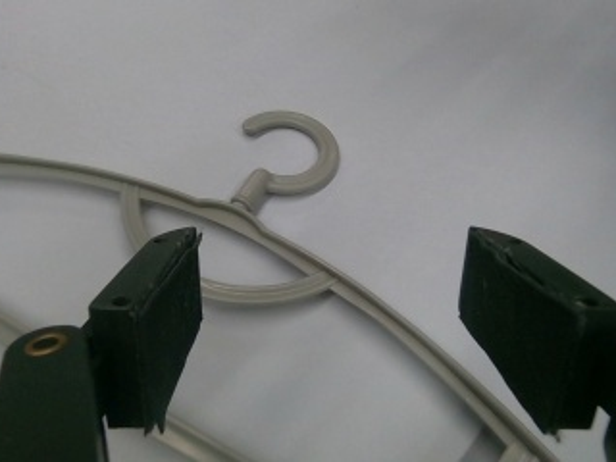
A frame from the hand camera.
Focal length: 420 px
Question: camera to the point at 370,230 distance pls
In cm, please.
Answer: 22.2cm

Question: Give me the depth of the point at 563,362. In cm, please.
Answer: 7.3cm

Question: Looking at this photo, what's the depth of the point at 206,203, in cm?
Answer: 21.3cm

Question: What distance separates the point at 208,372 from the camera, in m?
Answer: 0.178m

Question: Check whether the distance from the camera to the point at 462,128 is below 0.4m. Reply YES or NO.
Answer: YES

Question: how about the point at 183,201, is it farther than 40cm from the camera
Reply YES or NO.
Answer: NO

